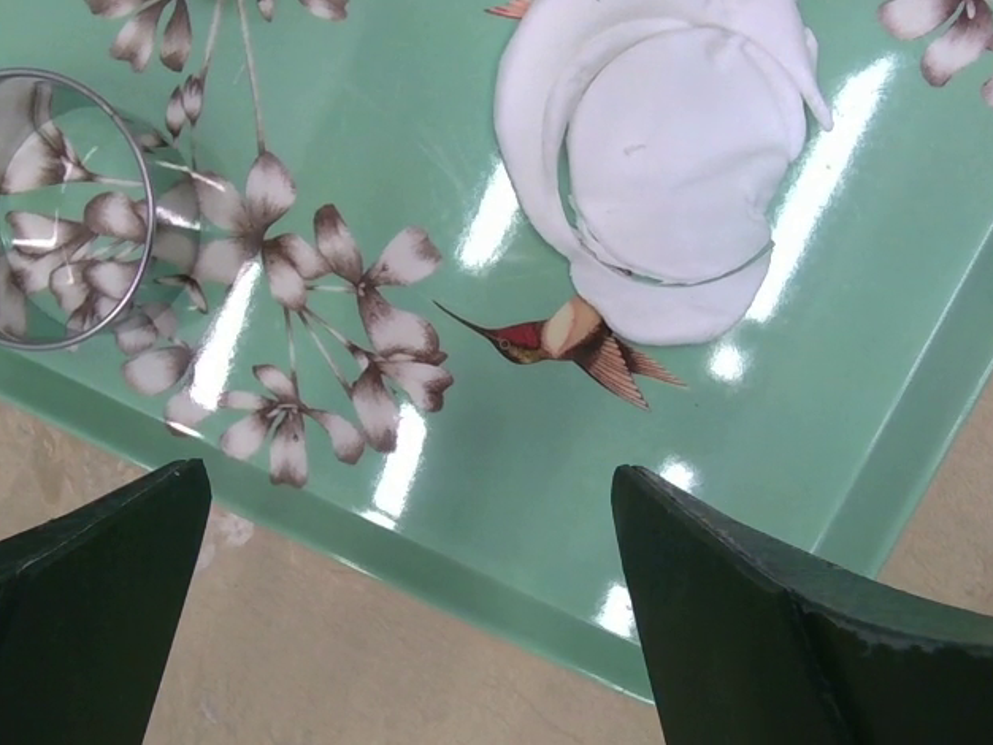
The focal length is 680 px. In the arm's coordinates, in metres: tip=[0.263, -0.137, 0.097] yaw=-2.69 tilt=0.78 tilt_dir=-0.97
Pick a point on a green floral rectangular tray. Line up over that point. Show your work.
Green floral rectangular tray: pixel (356, 373)
Going straight down, the gripper lands at: (452, 424)
Offset right in the image: about -0.033 m
Offset up in the image: about 0.017 m
Image right, in the arm's axes = (cos(yaw), sin(yaw)) = (cos(-2.69), sin(-2.69)) = (-0.900, -0.436)
Image up, in the arm's axes = (-sin(yaw), cos(yaw)) = (0.436, -0.900)
Move = offset right * image right + offset up * image up = -0.033 * (-0.900, -0.436) + 0.017 * (0.436, -0.900) = (0.037, -0.001) m
Goal = tip + move = (0.263, -0.137) + (0.037, -0.001) = (0.300, -0.138) m
Distance to move = sqrt(0.037^2 + (-0.001)^2) = 0.037 m
Lined up before the move (within 0.02 m)? 0.037 >= 0.02, so no
